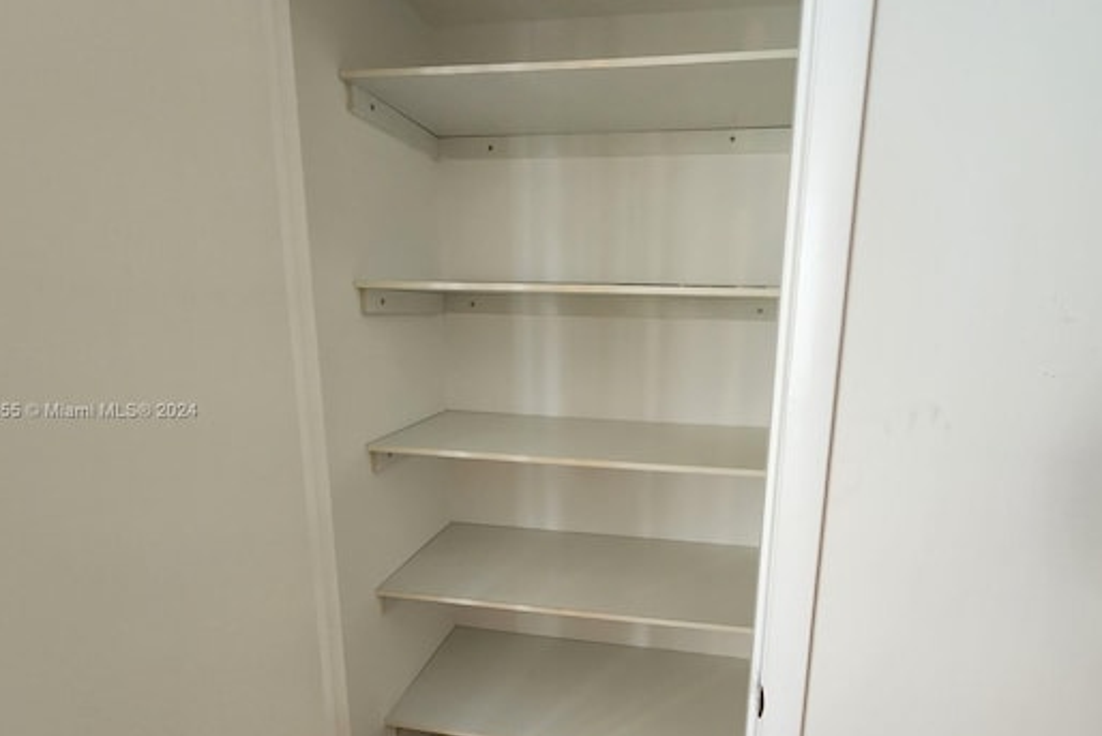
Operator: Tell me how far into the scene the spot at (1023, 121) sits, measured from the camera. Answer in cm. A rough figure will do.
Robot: It's 56cm away.
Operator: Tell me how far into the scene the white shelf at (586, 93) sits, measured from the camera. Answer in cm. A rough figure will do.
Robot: It's 94cm away.
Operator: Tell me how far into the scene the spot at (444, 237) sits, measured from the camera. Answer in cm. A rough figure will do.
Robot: It's 121cm away.
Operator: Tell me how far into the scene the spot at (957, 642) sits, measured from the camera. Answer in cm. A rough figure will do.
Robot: It's 63cm away.
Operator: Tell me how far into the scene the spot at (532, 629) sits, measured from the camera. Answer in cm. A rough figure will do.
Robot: It's 134cm away.
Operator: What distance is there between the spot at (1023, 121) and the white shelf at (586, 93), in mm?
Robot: That's roughly 604mm.
